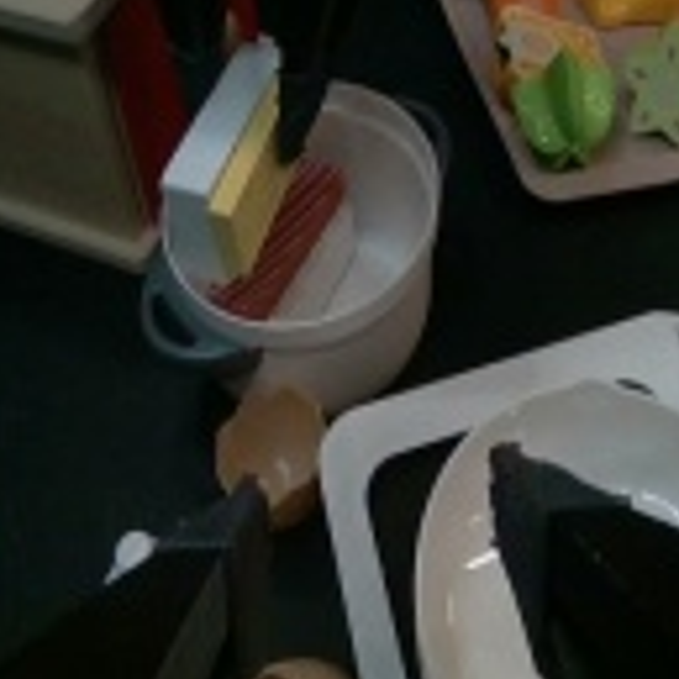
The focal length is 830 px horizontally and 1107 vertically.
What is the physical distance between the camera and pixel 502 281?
38.4 cm

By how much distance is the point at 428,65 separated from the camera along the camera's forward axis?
0.473m

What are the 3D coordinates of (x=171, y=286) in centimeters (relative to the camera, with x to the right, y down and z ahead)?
(-6.6, -1.5, 32.7)

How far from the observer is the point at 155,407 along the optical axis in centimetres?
36.5

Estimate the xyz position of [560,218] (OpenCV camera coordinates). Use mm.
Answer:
(108, -44, 401)

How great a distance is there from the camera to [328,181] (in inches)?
15.07

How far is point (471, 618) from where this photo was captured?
0.254m

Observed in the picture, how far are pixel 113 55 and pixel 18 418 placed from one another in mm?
127

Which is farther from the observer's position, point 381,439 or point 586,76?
point 586,76

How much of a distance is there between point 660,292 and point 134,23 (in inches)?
9.93

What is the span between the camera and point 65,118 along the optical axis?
1.232ft

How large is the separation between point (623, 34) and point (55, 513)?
1.157 feet

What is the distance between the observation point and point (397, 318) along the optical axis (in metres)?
0.327

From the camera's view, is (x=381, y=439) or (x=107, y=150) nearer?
(x=381, y=439)

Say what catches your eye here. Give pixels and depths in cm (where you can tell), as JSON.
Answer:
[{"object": "sushi", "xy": [239, 165]}, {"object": "white plate", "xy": [497, 665], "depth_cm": 24.9}]

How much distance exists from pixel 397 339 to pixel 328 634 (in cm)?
9.1

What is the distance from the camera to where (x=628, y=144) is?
0.416 metres
